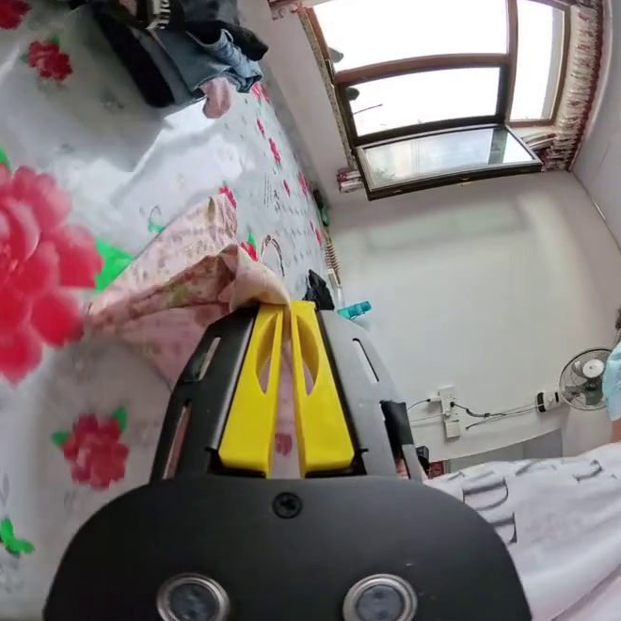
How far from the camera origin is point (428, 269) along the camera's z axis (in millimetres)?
1777

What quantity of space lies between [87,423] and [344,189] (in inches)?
81.07

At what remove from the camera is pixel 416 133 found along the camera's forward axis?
1.750m

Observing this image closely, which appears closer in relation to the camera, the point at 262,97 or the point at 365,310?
the point at 262,97

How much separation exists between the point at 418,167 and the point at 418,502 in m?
2.391

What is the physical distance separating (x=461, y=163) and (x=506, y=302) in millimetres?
1262

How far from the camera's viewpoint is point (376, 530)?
0.043m

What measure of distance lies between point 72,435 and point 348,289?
6.017 feet

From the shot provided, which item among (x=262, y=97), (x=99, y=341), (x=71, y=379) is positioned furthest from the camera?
(x=262, y=97)

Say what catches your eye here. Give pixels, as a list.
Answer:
- pink floral garment [177,292]
- white shirt [590,518]

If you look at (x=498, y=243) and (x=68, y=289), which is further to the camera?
(x=498, y=243)

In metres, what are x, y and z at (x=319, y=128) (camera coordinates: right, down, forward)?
(0.076, -1.203, 1.512)

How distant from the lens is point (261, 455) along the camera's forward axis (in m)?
0.062

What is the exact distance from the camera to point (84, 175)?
206mm

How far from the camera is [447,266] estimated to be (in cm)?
173.9

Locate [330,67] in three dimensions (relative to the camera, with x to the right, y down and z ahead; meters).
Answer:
(0.155, -1.506, 1.225)

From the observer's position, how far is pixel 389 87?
4.803ft

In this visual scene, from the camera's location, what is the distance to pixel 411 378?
1.571m
